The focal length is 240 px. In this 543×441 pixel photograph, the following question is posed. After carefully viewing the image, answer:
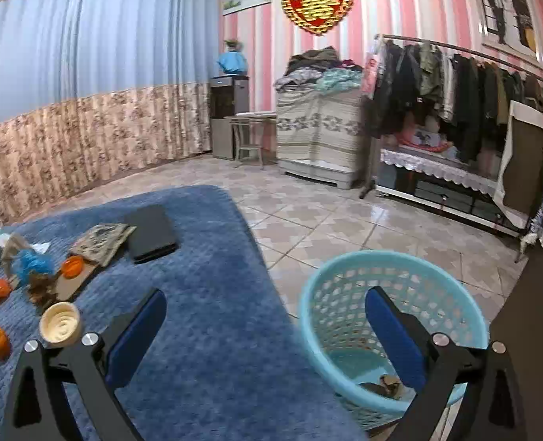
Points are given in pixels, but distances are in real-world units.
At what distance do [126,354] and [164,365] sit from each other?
164 mm

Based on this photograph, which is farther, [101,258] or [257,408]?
[101,258]

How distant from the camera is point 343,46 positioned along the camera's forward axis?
1.850 metres

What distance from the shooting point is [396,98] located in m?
1.395

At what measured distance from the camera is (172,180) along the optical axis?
219.4 centimetres

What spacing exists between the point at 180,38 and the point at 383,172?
2.672 m

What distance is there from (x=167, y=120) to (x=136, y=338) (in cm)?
294.2

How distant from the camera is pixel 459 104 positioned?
1.136 metres

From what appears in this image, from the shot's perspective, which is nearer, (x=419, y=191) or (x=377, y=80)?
(x=377, y=80)

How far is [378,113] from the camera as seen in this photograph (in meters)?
1.507

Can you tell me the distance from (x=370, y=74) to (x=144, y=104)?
226.2 centimetres

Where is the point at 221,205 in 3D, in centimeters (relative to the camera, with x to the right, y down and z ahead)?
(-10.1, -3.1, 48.8)

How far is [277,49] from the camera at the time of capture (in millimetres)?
2253

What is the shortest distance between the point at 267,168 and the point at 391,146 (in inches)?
49.44

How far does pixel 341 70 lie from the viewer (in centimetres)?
169.6

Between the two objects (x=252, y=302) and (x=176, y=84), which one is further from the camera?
(x=176, y=84)

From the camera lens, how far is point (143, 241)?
0.347 m

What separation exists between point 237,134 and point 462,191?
236.7 cm

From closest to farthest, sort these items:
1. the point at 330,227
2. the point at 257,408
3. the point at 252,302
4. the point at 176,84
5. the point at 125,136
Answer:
the point at 257,408 < the point at 252,302 < the point at 330,227 < the point at 125,136 < the point at 176,84

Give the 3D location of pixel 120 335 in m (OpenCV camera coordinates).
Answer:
(-0.051, 0.040, 0.064)

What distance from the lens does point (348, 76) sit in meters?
1.634

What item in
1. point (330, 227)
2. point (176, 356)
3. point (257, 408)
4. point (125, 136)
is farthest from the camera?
point (125, 136)

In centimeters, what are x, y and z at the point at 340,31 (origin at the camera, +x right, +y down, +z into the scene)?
(69.5, -184.6, 179.0)
